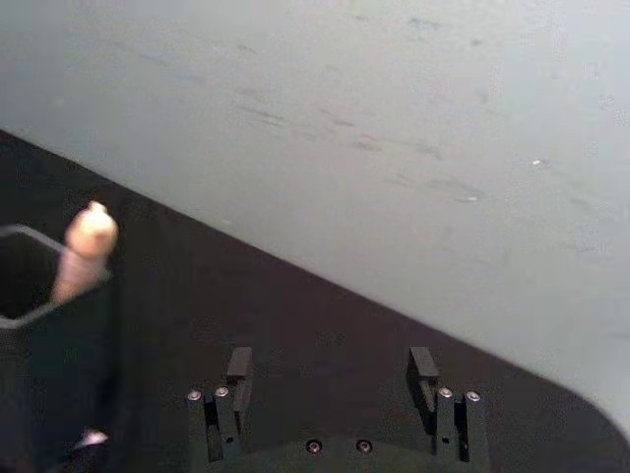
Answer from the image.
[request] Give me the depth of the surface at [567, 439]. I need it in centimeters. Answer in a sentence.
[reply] The z-distance from the camera to the surface at [567, 439] is 34.7 cm.
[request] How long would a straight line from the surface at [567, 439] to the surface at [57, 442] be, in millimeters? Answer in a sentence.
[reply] The real-world distance between the surface at [567, 439] and the surface at [57, 442] is approximately 402 mm.
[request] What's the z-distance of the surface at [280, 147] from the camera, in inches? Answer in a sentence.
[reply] The estimated depth of the surface at [280, 147] from the camera is 17.3 in.
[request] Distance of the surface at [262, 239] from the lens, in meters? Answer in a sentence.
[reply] The z-distance from the camera to the surface at [262, 239] is 0.492 m.
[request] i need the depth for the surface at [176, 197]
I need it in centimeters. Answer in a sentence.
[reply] From where the picture was taken, the surface at [176, 197] is about 51.7 cm away.
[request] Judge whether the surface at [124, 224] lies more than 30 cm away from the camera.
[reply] Yes.
